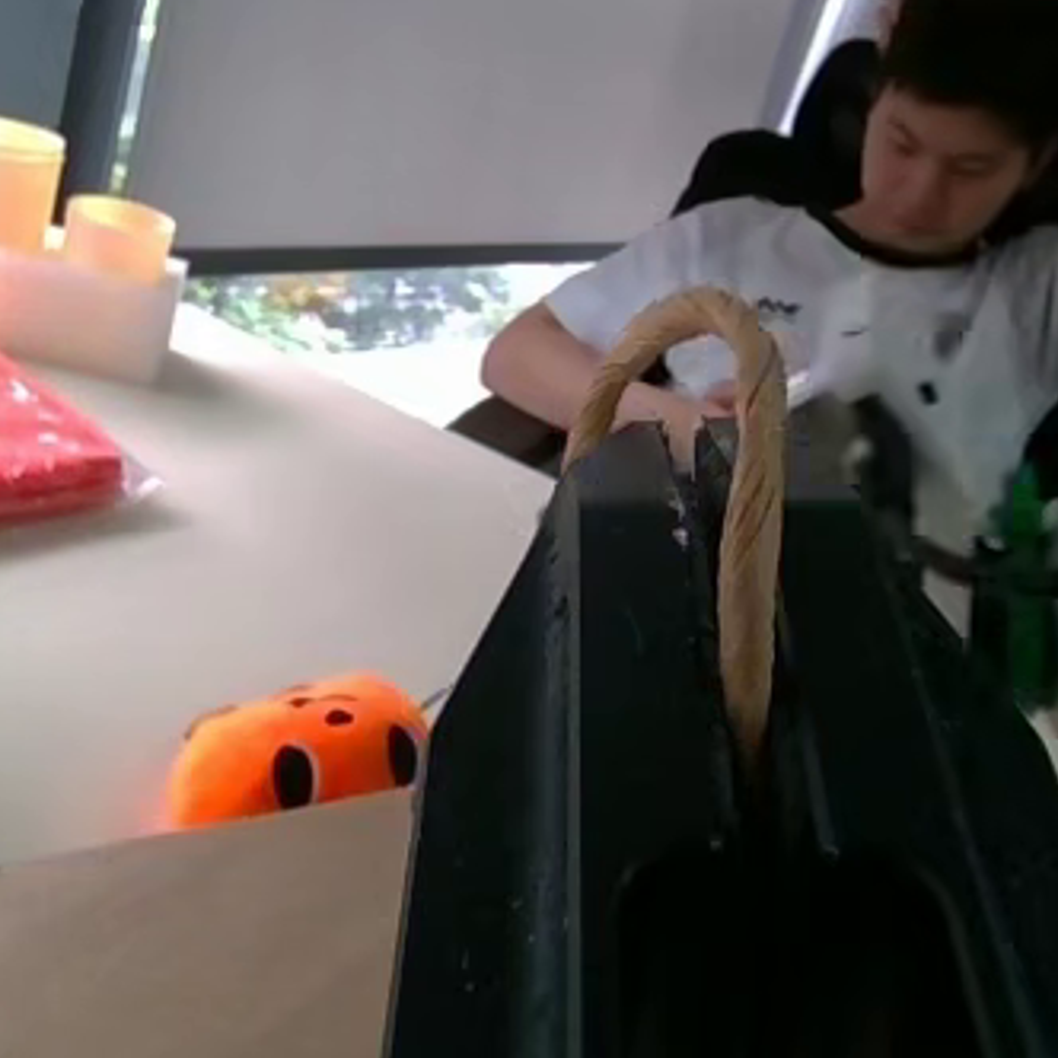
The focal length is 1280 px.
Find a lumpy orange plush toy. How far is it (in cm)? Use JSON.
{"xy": [345, 734], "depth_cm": 38.7}
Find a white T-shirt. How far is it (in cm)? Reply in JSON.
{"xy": [970, 348], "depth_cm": 105.6}
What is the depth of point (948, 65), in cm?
91.3
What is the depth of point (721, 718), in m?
0.063
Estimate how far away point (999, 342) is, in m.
1.053
